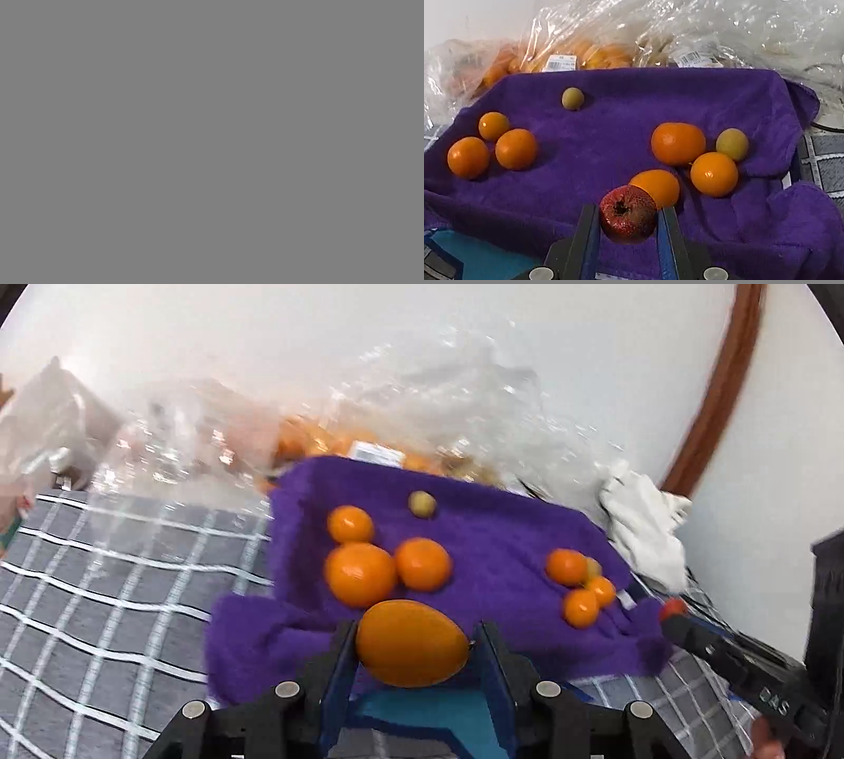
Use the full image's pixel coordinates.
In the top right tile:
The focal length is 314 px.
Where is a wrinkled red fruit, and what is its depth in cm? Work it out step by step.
Location: (628, 213)
Opposite edges: (626, 184), (631, 242)
Span in pixels = sqrt((631 - 626)^2 + (242 - 184)^2) = 58 px
True span ≈ 2.2 cm
Depth = focal length * true span / span in pixels = 314 * 2.2 / 58 = 11.9 cm
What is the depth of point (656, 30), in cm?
38.6
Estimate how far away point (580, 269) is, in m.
0.080
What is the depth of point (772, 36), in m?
0.349
